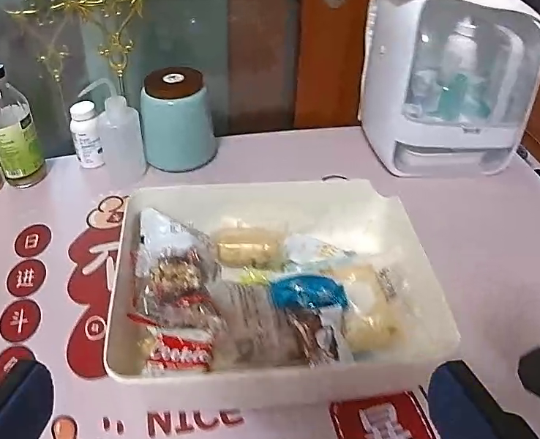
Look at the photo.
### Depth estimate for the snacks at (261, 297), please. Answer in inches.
It's about 17.4 inches away.

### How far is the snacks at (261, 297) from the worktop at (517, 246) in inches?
Estimated: 16.0 inches.

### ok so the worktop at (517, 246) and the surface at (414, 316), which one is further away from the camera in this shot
The worktop at (517, 246) is the more distant one.

